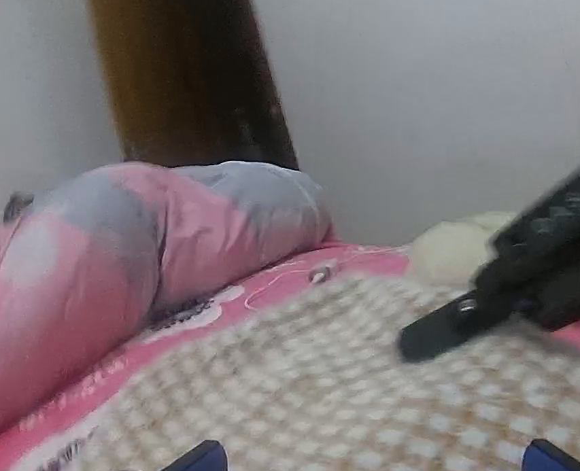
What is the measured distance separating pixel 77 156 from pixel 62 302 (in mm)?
1942

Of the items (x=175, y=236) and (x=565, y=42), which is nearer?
(x=175, y=236)

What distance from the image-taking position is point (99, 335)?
68.8 cm

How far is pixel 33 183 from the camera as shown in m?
2.263

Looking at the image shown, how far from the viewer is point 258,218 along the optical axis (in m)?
0.936

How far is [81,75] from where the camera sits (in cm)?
237.4

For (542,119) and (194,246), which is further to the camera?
(542,119)

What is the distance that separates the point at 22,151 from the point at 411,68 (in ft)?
6.000

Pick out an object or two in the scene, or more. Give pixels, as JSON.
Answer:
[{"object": "tan-and-white checked garment", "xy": [370, 394]}, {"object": "bed", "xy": [343, 262]}]

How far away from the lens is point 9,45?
220.3 centimetres

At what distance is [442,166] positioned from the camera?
159.7cm

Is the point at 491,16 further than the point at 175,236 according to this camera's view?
Yes

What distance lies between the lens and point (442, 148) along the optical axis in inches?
62.04

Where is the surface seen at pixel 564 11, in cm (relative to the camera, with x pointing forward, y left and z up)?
(111.2, -68.2, 63.4)

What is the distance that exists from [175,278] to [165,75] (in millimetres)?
1906

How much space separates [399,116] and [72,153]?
62.80 inches

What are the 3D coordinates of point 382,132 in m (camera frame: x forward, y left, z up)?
(1.757, -0.316, 0.369)

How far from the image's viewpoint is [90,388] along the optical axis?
60.6cm
